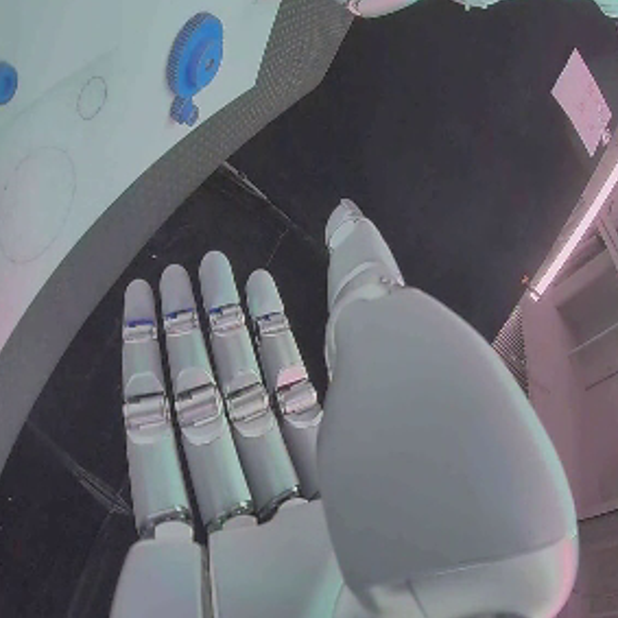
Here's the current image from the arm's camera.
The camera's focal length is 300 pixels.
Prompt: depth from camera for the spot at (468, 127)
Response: 86.5 centimeters.

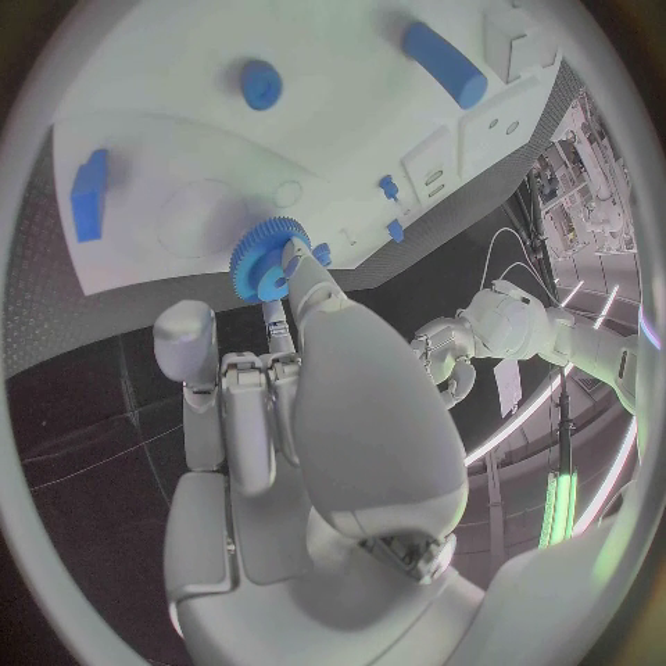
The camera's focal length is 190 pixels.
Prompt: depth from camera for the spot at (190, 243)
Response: 10.9 centimeters.

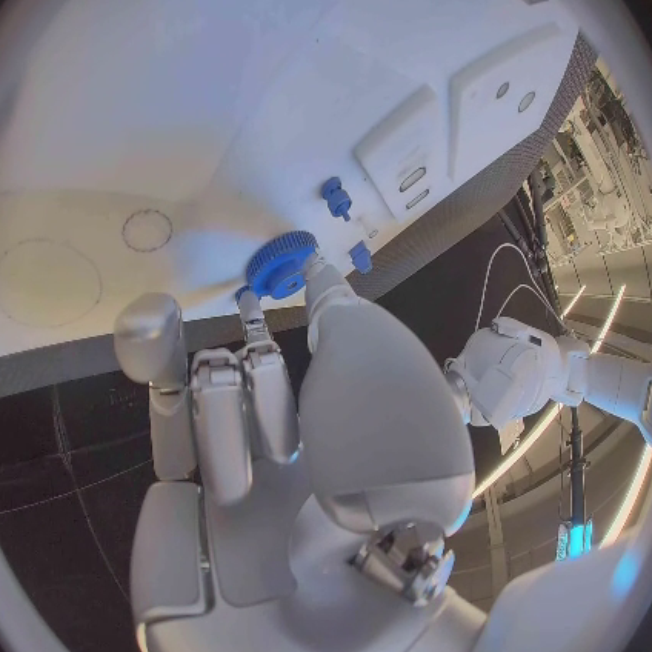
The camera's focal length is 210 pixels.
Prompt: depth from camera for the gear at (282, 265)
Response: 14.1 centimeters.

